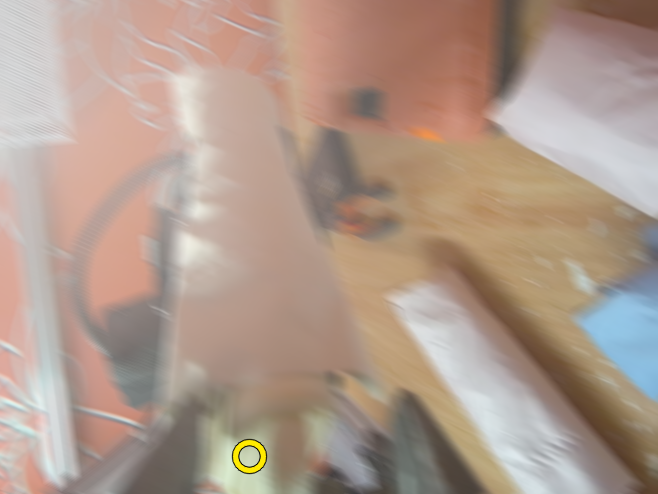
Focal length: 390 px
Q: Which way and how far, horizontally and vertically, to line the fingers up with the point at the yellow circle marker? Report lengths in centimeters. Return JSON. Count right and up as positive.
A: {"right_cm": -1.3, "up_cm": -0.7}
